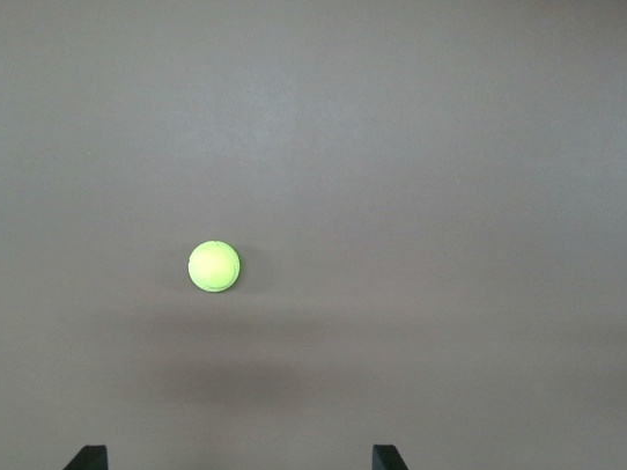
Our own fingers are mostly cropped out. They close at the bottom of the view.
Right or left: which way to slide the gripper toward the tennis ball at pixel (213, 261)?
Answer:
left
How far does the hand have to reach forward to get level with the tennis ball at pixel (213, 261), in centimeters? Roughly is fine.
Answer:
41 centimeters
